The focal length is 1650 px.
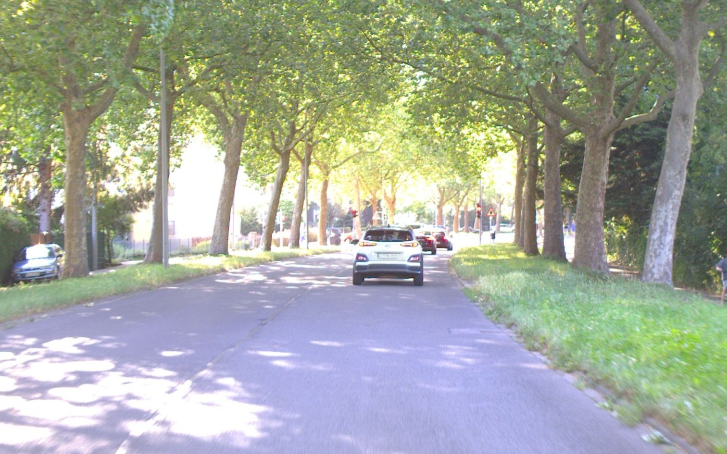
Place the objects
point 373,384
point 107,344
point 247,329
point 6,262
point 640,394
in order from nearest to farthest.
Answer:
1. point 640,394
2. point 373,384
3. point 107,344
4. point 247,329
5. point 6,262

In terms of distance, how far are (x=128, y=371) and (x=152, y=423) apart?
449 centimetres

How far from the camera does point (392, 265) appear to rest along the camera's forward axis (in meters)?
41.2

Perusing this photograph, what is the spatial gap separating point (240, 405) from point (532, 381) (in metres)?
3.75

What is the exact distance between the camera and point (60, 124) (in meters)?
51.3

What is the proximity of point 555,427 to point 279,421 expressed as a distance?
6.94 feet

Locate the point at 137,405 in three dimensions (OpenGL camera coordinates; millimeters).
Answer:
(-1900, -1493, -13839)

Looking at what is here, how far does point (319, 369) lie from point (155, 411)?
4118 millimetres

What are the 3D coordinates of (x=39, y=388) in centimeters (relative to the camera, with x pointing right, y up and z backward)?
(-298, -148, -1513)

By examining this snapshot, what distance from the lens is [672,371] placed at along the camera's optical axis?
598 inches

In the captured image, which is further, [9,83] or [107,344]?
[9,83]

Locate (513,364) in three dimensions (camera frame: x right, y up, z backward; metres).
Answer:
(1.68, -1.53, -18.44)

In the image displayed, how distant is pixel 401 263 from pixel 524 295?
39.4ft

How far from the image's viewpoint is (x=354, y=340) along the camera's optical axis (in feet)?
72.0

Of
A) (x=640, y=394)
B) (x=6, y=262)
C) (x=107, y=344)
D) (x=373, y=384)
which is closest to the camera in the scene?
(x=640, y=394)

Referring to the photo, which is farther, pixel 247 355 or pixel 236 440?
pixel 247 355

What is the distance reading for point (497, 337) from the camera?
913 inches

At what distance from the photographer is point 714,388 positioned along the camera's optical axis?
44.2ft

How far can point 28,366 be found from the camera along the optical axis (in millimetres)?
17349

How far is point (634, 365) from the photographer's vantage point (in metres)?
16.0

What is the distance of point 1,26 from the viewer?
109ft

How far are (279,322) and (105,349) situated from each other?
633 centimetres

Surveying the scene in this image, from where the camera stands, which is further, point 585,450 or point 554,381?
point 554,381
